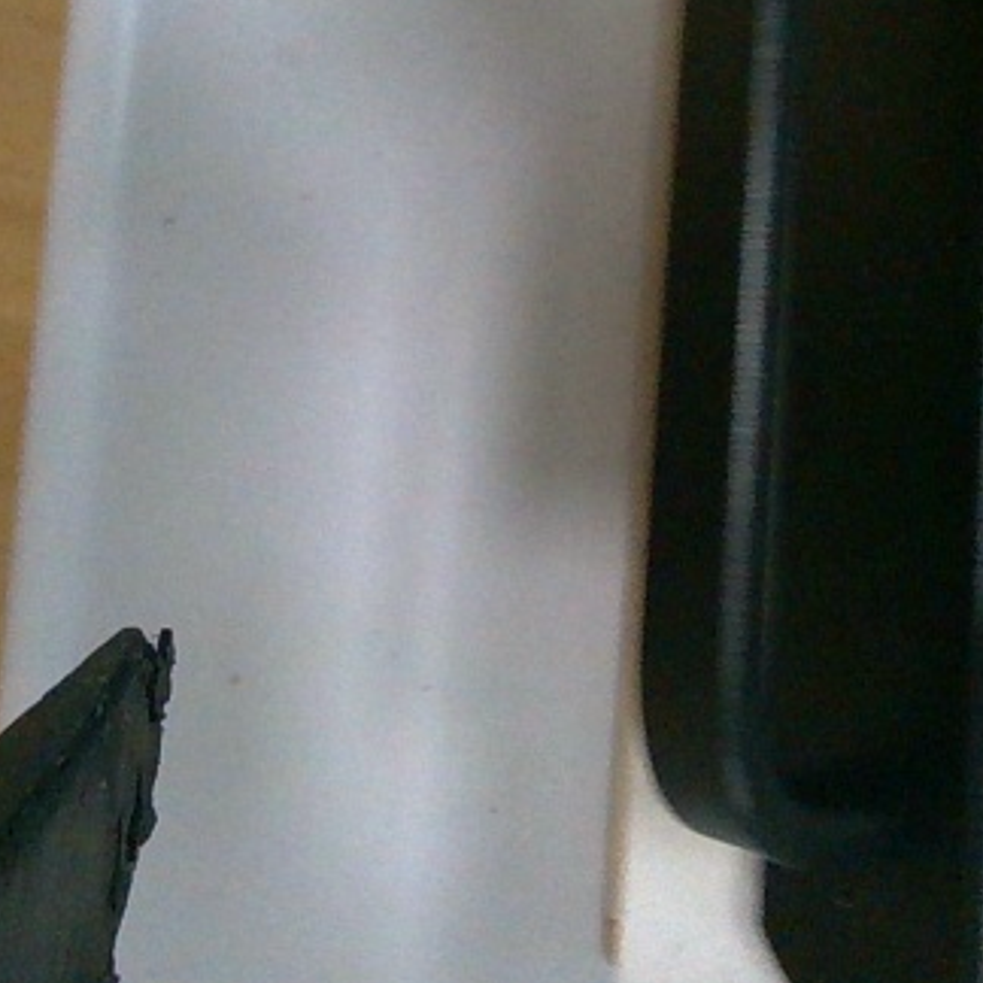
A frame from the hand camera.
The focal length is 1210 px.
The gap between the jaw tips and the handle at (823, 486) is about 34 mm.
